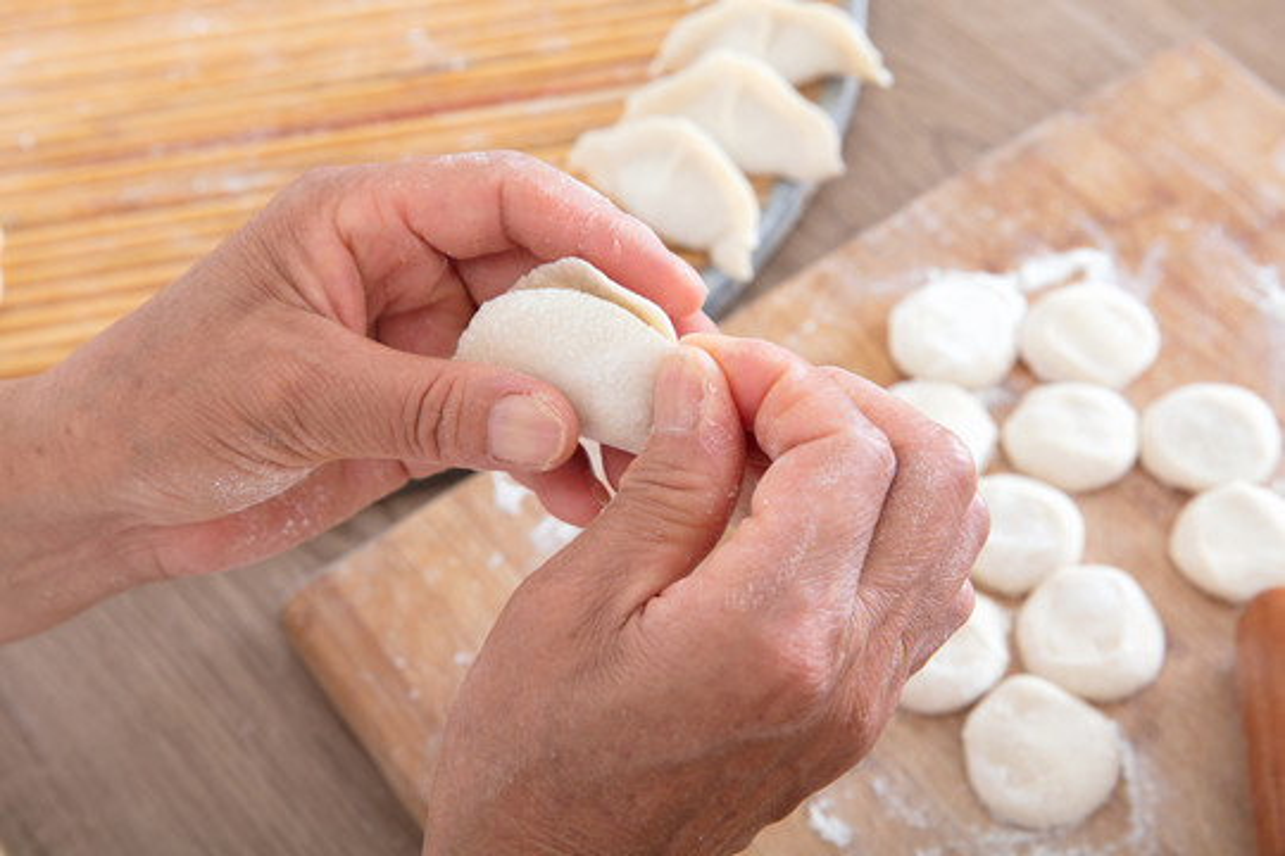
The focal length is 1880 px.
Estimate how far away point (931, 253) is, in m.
0.631
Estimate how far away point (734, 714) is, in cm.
38.5
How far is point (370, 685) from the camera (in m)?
0.547
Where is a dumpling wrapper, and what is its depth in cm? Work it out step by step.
Location: (579, 345)
Endpoints: (493, 298), (653, 388)
Size in the image = √((653 − 493)² + (388 − 298)²) = 184 px
True size ≈ 4.4 cm
Depth = focal length × true size / size in the image = 1880 × 4.4 / 184 = 45.0 cm
